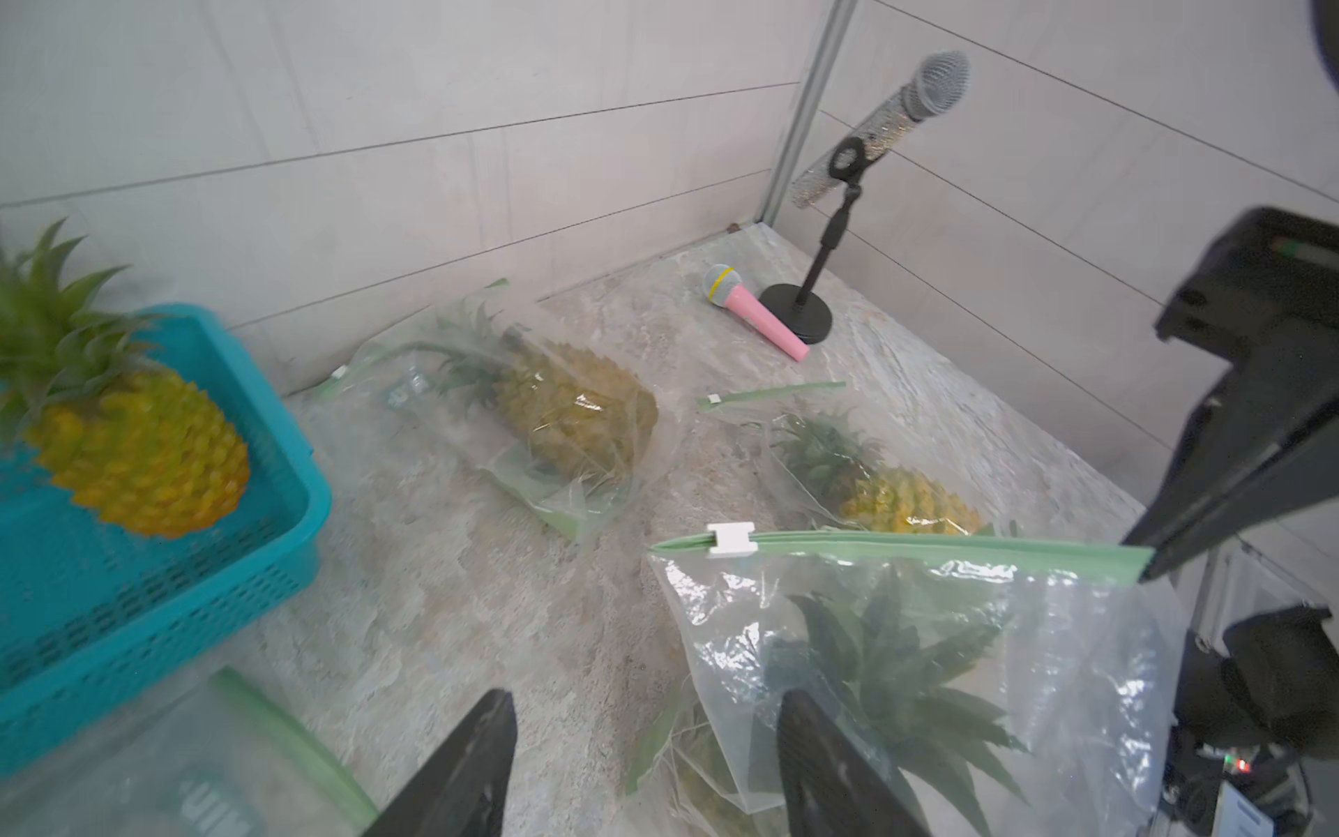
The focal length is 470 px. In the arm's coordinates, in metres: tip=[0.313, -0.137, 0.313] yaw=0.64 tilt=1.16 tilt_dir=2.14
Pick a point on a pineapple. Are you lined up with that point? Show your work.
Pineapple: at (132, 437)
Going straight down, the gripper lands at: (582, 804)
Error right in the image ≈ -0.311 m
Error up in the image ≈ 0.170 m
Image right, in the arm's axes = (cos(yaw), sin(yaw)) = (cos(0.64), sin(0.64)) = (0.802, 0.597)
Image up, in the arm's axes = (-sin(yaw), cos(yaw)) = (-0.597, 0.802)
Move = error right × image right + error up × image up = -0.311 × (0.802, 0.597) + 0.170 × (-0.597, 0.802) = (-0.351, -0.049) m
Target = tip + move = (0.313, -0.137) + (-0.351, -0.049) = (-0.038, -0.186) m
Distance to move = √((-0.351)² + (-0.049)²) = 0.354 m
Lined up (within 0.02 m)? 0.354 ≥ 0.02, so no
